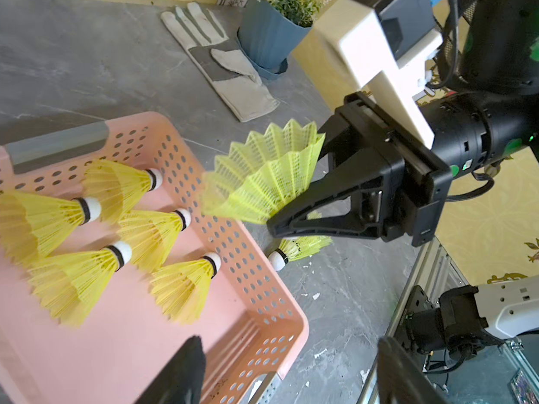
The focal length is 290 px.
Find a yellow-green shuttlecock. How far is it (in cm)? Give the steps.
Position in the image: (262, 177)
Edges: (209, 214), (316, 128)
Span in pixels = sqrt((316 - 209)^2 + (214 - 128)^2) = 137 px
True span: about 7.3 cm
Distance from the camera = focal length * true span / span in pixels = 290 * 7.3 / 137 = 15.5 cm
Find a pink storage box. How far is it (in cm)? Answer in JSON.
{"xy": [72, 376], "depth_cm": 25.3}
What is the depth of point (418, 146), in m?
0.164
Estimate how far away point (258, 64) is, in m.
0.625
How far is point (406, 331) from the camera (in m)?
0.527
